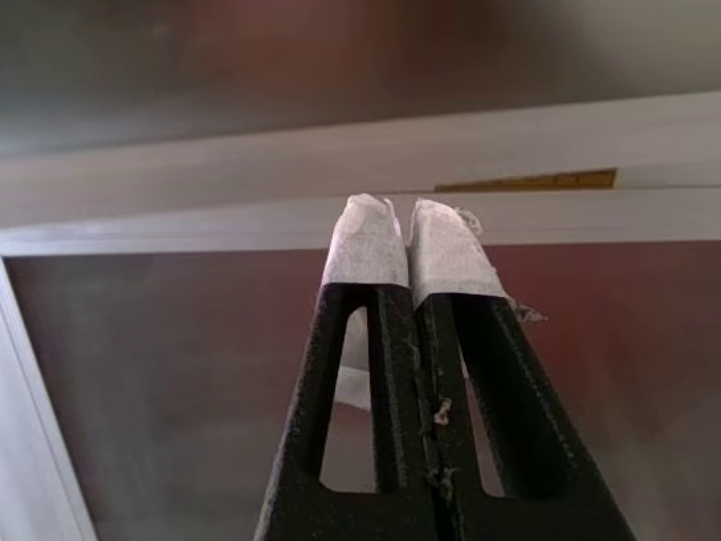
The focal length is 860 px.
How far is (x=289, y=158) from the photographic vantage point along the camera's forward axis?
1.384 feet

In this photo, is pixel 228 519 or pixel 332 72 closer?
pixel 332 72

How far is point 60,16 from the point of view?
14.59 inches

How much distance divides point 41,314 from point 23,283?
0.024 metres

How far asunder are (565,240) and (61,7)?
0.273 metres

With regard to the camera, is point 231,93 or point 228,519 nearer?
point 231,93

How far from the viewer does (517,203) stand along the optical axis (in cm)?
43.9

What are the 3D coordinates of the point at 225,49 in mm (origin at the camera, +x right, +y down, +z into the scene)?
(-62, -100, 385)

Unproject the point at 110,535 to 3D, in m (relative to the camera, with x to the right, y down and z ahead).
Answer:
(-0.185, 0.194, 0.625)

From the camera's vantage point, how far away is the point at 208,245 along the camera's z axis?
17.83 inches

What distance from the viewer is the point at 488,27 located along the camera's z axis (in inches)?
14.98

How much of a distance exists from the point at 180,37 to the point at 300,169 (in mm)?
86

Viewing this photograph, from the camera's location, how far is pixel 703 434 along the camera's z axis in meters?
0.574

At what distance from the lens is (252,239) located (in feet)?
1.482

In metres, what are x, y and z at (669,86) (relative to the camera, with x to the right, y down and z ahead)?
(0.143, -0.085, 0.401)

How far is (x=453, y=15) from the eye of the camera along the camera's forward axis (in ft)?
1.234

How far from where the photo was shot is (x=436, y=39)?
0.384 metres

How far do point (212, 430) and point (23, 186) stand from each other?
0.207 metres

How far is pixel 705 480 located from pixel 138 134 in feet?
1.492

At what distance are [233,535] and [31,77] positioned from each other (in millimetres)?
380
